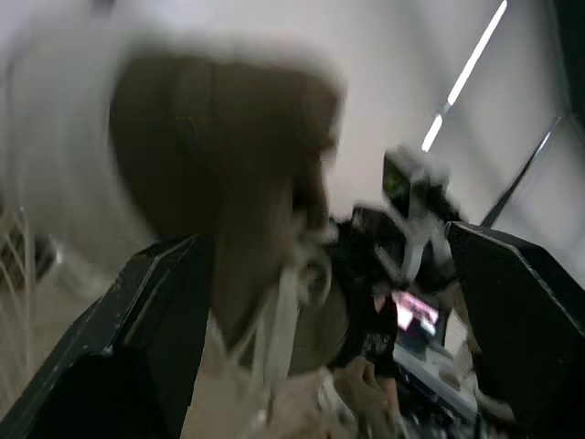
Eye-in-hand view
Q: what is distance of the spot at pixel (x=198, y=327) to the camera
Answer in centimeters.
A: 9 centimeters
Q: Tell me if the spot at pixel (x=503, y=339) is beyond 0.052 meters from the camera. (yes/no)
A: yes
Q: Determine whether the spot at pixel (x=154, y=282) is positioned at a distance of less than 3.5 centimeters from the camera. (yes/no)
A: no
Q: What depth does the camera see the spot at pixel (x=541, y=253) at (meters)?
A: 0.07 meters
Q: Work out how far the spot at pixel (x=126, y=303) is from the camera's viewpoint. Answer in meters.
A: 0.06 meters
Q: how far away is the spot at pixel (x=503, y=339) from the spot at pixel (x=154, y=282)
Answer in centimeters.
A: 7 centimeters
